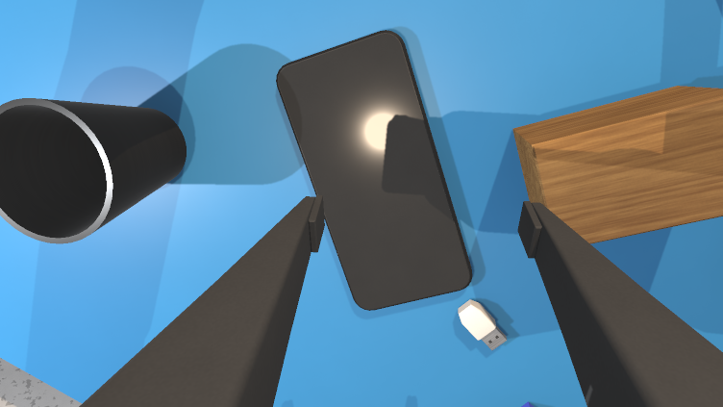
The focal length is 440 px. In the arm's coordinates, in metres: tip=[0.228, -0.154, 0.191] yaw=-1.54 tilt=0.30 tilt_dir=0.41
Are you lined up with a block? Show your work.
Block: pixel (644, 162)
Going straight down, the gripper lands at: (432, 156)
Error right in the picture ≈ 0.092 m
Error up in the picture ≈ 0.012 m
Picture right, in the arm's axes = (cos(yaw), sin(yaw)) = (cos(-1.54), sin(-1.54)) = (0.031, -1.000)
Picture up, in the arm's axes = (-sin(yaw), cos(yaw)) = (1.000, 0.031)
Move = error right × picture right + error up × picture up = 0.092 × (0.031, -1.000) + 0.012 × (1.000, 0.031) = (0.015, -0.092) m
New position = tip + move = (0.228, -0.154) + (0.015, -0.092) = (0.243, -0.246) m
Distance to move = √(0.015² + (-0.092)²) = 0.093 m
Lined up (within 0.02 m)? 0.093 ≥ 0.02, so no
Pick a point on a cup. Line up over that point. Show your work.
Cup: pixel (67, 168)
Going straight down, the gripper lands at: (432, 156)
Error right in the picture ≈ -0.202 m
Error up in the picture ≈ -0.012 m
Picture right, in the arm's axes = (cos(yaw), sin(yaw)) = (cos(-1.54), sin(-1.54)) = (0.031, -1.000)
Picture up, in the arm's axes = (-sin(yaw), cos(yaw)) = (1.000, 0.031)
Move = error right × picture right + error up × picture up = -0.202 × (0.031, -1.000) + (-0.012) × (1.000, 0.031) = (-0.018, 0.202) m
New position = tip + move = (0.228, -0.154) + (-0.018, 0.202) = (0.210, 0.048) m
Distance to move = √((-0.018)² + 0.202²) = 0.203 m
Lined up already (within 0.02 m)? 0.203 ≥ 0.02, so no
